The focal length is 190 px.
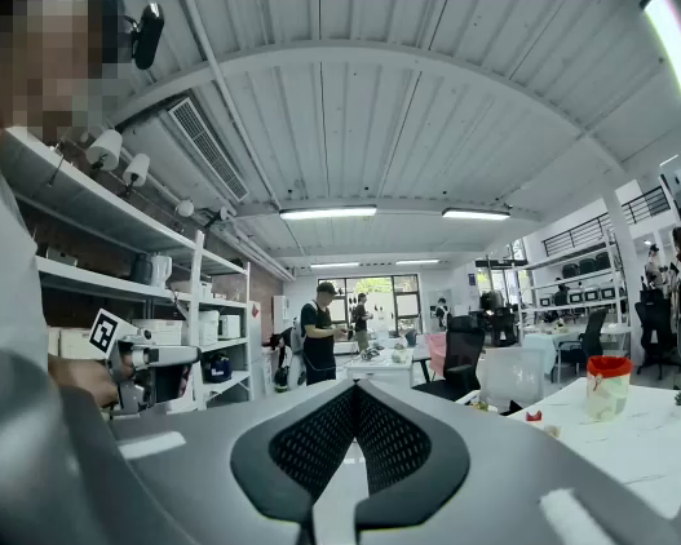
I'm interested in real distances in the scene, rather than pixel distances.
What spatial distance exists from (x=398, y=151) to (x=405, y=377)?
2.249 m

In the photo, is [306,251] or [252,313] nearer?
[252,313]

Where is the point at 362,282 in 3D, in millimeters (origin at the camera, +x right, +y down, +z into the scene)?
(640, 280, 5647)

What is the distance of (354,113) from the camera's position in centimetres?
144.9

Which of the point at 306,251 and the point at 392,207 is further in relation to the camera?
the point at 306,251

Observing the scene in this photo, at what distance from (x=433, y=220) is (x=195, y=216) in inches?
148.24

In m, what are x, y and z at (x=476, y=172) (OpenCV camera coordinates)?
(1.722, -1.334, 2.043)

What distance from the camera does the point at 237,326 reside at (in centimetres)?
209.6

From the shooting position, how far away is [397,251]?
4548 millimetres

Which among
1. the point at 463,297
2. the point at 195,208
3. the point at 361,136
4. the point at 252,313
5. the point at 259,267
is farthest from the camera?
the point at 463,297

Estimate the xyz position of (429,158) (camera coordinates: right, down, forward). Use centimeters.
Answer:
(99.0, -132.5, 193.0)

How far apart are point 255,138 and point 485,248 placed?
5491 mm

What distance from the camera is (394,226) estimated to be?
3666 mm

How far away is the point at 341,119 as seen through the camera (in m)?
1.513

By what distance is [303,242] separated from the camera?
4.313 meters

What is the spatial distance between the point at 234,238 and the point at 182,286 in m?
1.522

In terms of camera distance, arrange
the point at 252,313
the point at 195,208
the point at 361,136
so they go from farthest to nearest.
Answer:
the point at 252,313
the point at 195,208
the point at 361,136

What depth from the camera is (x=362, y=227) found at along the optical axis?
3705mm

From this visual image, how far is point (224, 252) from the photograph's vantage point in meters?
3.094

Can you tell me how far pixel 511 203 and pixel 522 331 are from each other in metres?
2.467

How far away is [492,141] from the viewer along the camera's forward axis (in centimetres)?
152.0

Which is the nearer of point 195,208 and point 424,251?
point 195,208

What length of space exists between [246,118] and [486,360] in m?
2.817
